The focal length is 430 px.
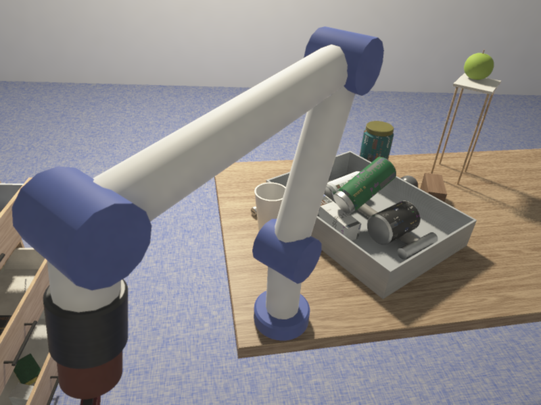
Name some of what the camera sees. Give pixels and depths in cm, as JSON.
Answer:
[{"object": "jar", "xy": [377, 140], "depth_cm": 117.2}, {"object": "can", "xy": [393, 222], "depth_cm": 95.6}, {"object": "cup", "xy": [268, 206], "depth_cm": 95.4}]

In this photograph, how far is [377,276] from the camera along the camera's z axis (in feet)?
2.787

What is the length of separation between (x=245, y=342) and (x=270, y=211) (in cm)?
31.1

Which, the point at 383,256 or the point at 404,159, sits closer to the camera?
the point at 383,256

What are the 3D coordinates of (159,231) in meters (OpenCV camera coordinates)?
(-0.610, 0.158, 2.341)

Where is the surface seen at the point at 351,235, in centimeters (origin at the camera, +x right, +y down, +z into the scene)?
(18.9, 7.8, 99.0)

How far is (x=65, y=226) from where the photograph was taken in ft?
1.050

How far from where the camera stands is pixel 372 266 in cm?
85.0

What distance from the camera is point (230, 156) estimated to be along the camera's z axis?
443mm

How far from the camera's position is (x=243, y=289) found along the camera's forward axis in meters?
0.860

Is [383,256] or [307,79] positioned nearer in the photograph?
[307,79]

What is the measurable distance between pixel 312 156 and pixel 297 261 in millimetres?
161

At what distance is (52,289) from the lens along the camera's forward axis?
37.1cm

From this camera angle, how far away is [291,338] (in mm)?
759

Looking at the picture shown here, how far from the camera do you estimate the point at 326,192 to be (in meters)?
1.086

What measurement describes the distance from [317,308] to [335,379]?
0.955 metres

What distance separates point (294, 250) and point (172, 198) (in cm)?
30.0

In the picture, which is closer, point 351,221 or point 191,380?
point 351,221
